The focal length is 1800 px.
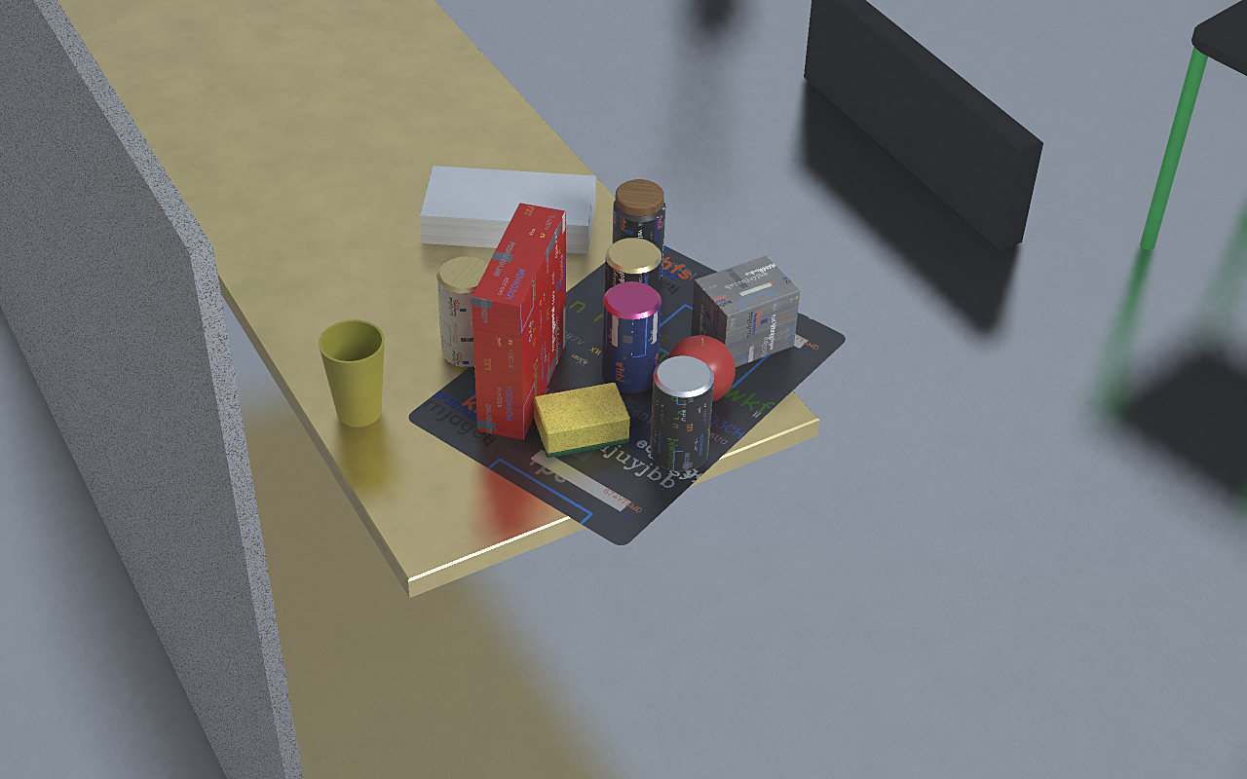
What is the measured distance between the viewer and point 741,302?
210.3cm

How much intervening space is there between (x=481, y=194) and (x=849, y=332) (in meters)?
1.059

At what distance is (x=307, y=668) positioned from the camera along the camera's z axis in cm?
261.7

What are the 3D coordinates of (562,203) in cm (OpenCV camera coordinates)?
(-7.8, -23.8, 230.6)

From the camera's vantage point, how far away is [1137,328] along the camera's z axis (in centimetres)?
321.4

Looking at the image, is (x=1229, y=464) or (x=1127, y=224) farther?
(x=1127, y=224)

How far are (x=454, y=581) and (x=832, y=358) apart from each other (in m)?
0.812

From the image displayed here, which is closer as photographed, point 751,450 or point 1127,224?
point 751,450

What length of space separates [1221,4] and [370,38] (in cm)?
222.1

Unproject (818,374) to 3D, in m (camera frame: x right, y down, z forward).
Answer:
(0.336, -0.026, 3.107)

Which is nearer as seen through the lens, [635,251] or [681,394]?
[681,394]

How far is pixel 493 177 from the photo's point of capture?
7.687 feet

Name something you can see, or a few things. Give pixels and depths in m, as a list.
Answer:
- box (519,319): 1.931 m

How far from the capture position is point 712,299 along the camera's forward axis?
6.912 ft

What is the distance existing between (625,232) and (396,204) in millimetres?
364

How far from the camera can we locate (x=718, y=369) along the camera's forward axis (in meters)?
2.056

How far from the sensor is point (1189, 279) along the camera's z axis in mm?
3318

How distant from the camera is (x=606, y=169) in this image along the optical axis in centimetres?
353.2
